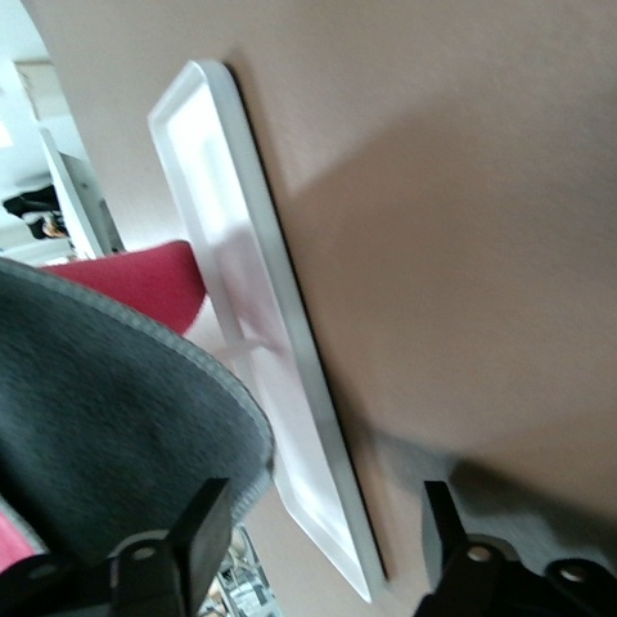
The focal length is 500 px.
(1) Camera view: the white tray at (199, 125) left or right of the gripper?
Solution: left
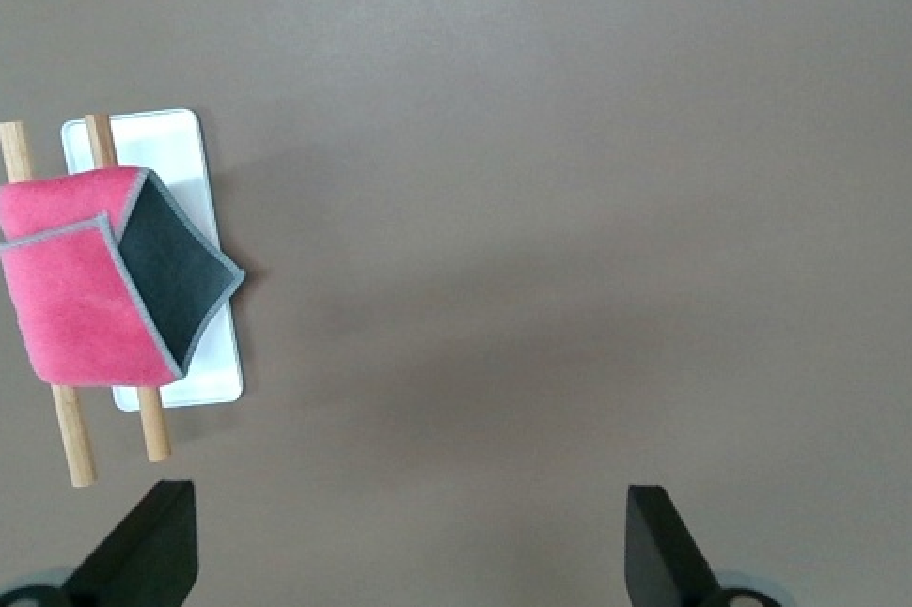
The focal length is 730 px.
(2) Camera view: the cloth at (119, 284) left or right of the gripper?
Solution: left
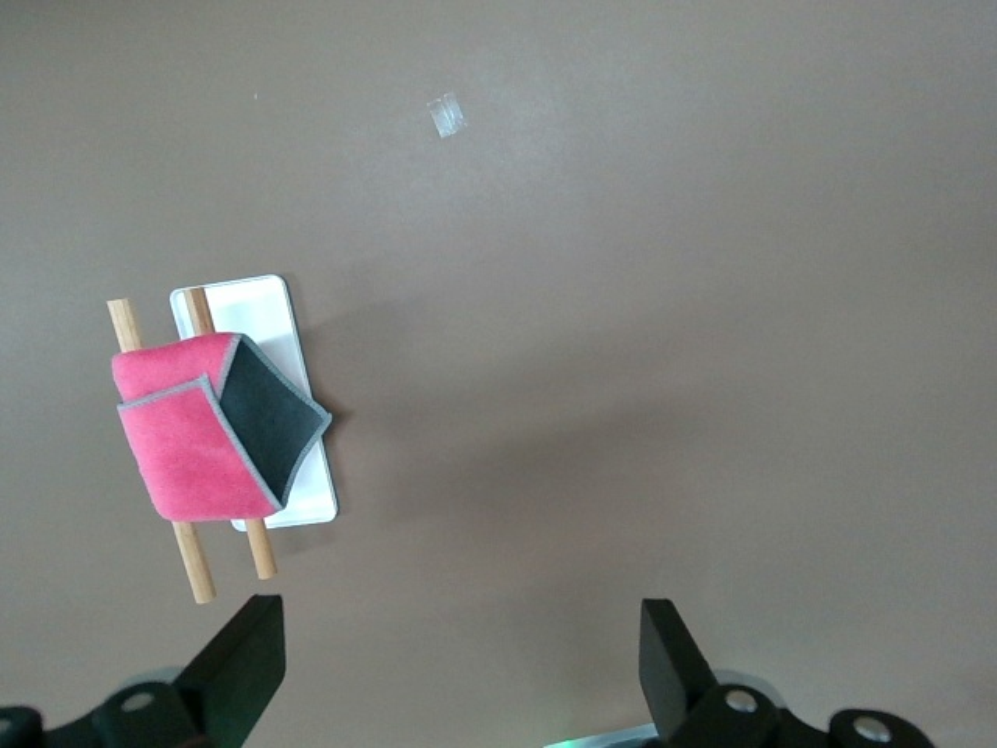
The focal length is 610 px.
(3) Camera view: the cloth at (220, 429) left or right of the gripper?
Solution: left
